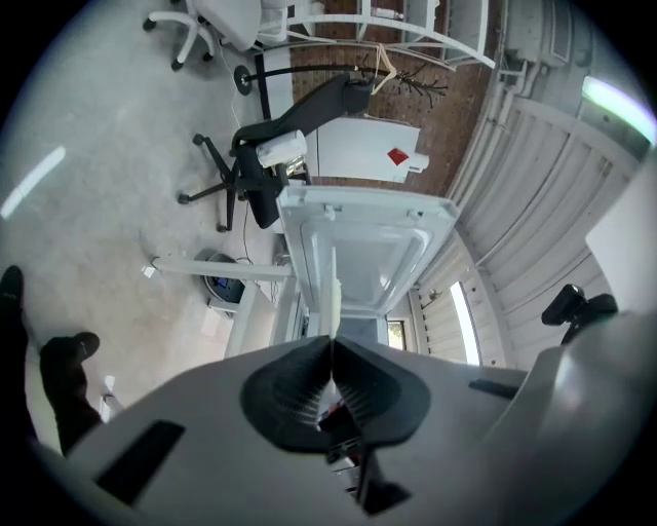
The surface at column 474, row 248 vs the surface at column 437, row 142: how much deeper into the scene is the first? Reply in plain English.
Looks like 41 centimeters.
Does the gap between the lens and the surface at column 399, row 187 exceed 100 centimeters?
Yes
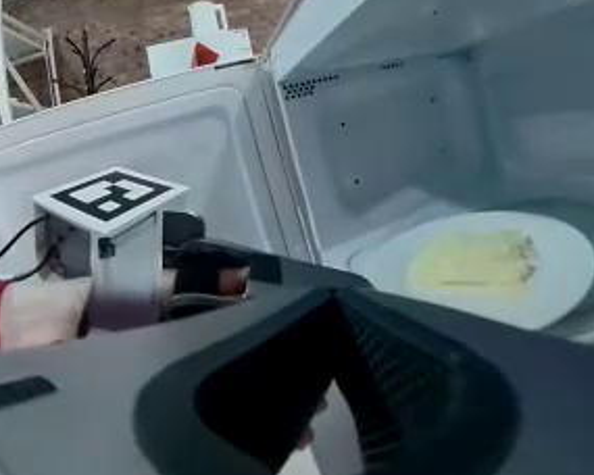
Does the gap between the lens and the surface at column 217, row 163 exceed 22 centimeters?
Yes
